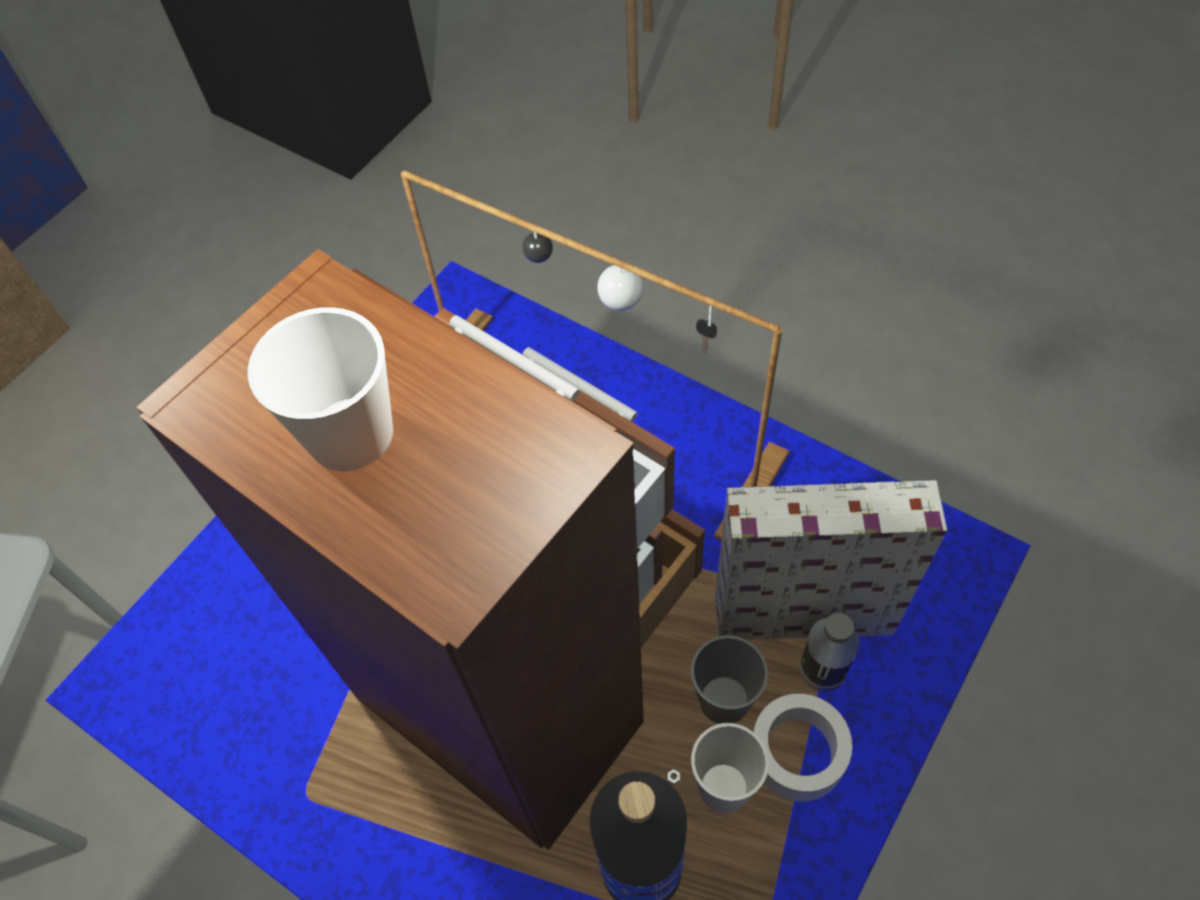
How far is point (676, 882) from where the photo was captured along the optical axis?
1075mm

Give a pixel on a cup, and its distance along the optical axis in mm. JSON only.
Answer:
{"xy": [728, 766], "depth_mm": 1192}

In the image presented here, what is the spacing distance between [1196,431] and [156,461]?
7.587ft

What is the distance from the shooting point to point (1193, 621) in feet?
6.809

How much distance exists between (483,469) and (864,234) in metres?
2.154

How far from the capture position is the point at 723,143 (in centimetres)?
283.1

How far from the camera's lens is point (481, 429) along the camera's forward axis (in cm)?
71.1

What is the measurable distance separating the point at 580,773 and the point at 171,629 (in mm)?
575

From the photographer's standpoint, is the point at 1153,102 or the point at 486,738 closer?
the point at 486,738

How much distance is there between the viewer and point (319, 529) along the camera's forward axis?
67.7 cm

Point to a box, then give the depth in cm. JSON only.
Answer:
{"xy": [824, 556], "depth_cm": 107.7}

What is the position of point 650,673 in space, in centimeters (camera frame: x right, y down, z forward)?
(6.0, 26.7, 125.7)

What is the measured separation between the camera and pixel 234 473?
702 mm

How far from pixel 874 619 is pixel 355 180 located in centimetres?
208.8

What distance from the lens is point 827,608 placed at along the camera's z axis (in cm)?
119.3

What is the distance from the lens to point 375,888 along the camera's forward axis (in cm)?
114.6

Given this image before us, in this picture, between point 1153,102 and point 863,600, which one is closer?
point 863,600

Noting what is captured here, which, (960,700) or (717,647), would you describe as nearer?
(717,647)

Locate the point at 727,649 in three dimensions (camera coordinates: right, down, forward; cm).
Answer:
(14.5, 22.6, 119.2)
